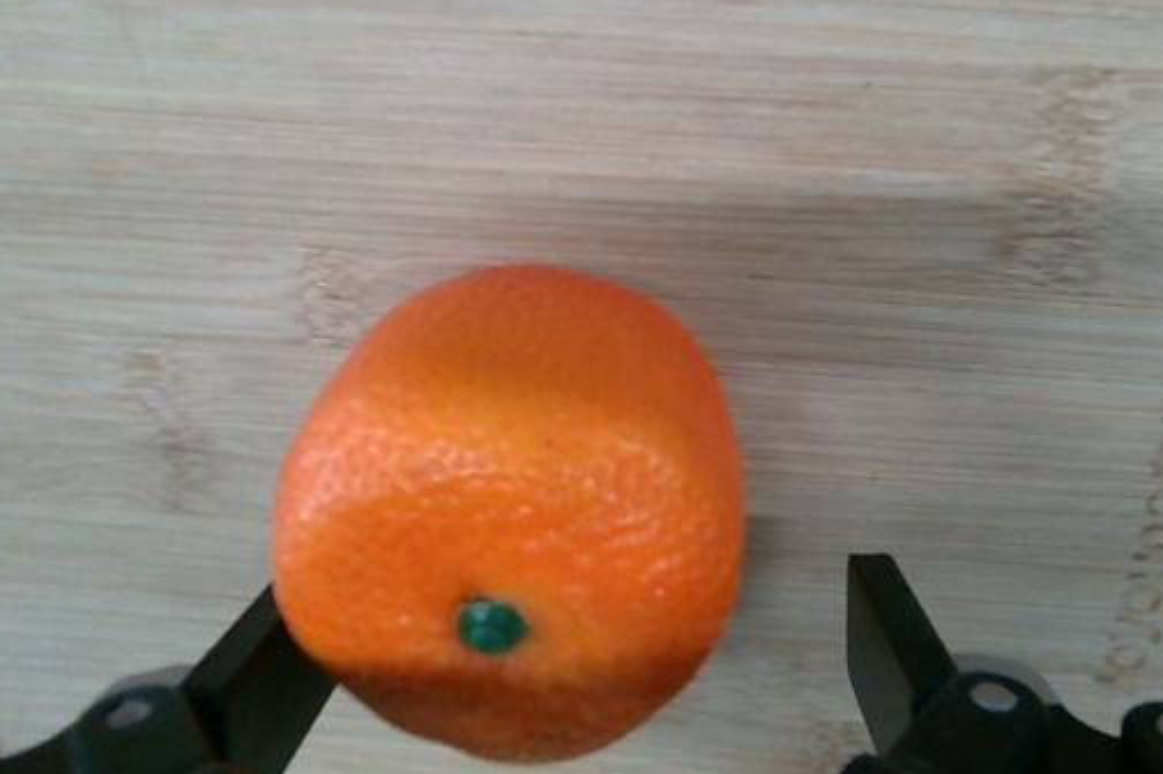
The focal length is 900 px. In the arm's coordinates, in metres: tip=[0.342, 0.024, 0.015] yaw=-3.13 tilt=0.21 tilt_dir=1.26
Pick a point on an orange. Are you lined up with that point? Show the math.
Orange: at (512, 503)
Where the gripper would land: (602, 583)
Offset right in the image ≈ -0.002 m
Offset up in the image ≈ 0.049 m
Image right, in the arm's axes = (cos(yaw), sin(yaw)) = (cos(-3.13), sin(-3.13)) = (-1.000, -0.012)
Image up, in the arm's axes = (-sin(yaw), cos(yaw)) = (0.012, -1.000)
Move = offset right × image right + offset up × image up = -0.002 × (-1.000, -0.012) + 0.049 × (0.012, -1.000) = (0.003, -0.049) m
Target = tip + move = (0.342, 0.024) + (0.003, -0.049) = (0.345, -0.025) m
Length of the move = √(0.003² + (-0.049)²) = 0.049 m
Lined up (within 0.02 m)? 0.049 ≥ 0.02, so no
